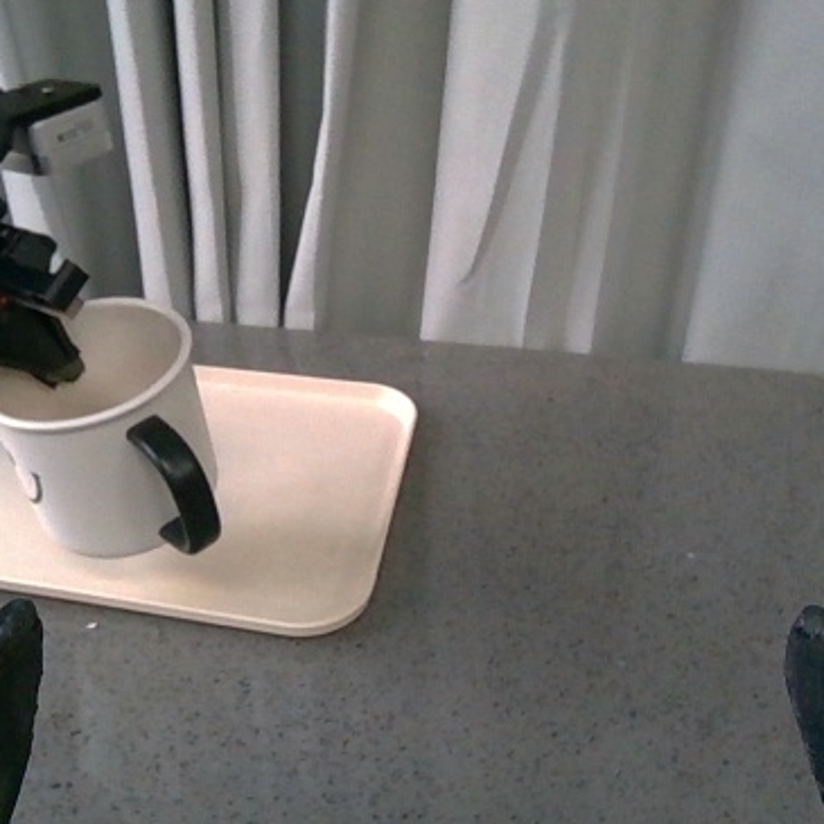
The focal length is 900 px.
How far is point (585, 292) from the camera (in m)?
0.623
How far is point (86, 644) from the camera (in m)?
0.416
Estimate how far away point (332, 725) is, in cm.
37.8
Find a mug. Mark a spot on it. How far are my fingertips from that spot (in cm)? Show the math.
Where the fingertips would meet: pixel (412, 630), depth ≈ 10.0 cm
Mug: pixel (111, 457), depth ≈ 38.4 cm
Forward = object depth - fingertip depth = 38.4 - 10.0 = 28.4 cm
Right of the fingertips ≈ -10.6 cm
Down from the fingertips ≈ -1.0 cm
Straight-line distance = sqrt(forward^2 + right^2 + down^2) = sqrt(28.4^2 + (-10.6)^2 + (-1.0)^2) = 30.3 cm
